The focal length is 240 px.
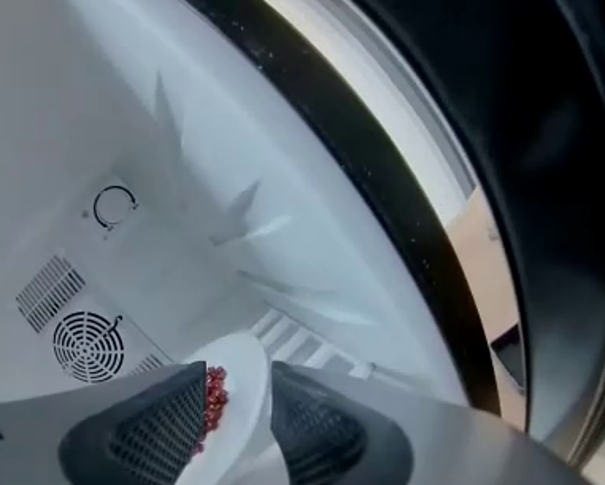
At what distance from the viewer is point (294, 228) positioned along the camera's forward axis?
0.07m

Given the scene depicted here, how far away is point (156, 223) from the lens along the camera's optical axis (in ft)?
0.68

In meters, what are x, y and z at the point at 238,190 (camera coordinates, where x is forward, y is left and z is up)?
(0.070, 0.019, 0.016)

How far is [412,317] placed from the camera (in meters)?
0.06

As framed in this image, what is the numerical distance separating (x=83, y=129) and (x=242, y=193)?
0.565 ft

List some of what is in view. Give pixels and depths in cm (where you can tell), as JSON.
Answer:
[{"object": "white plate", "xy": [221, 473]}, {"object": "fan grille", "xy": [84, 349], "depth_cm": 16.5}]

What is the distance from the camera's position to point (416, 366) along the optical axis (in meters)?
0.07

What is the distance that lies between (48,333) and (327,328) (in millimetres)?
280

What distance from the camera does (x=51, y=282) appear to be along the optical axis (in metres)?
0.16

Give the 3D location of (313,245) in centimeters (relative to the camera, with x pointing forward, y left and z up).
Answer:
(6.5, -0.3, -0.1)

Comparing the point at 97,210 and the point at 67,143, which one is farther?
the point at 97,210

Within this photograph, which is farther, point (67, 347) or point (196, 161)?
point (67, 347)

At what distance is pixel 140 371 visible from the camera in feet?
0.64

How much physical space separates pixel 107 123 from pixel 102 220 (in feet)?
0.33

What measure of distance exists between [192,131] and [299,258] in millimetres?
50

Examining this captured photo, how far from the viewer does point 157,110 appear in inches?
2.48

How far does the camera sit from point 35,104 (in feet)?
0.24

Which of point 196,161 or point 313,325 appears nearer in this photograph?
point 196,161
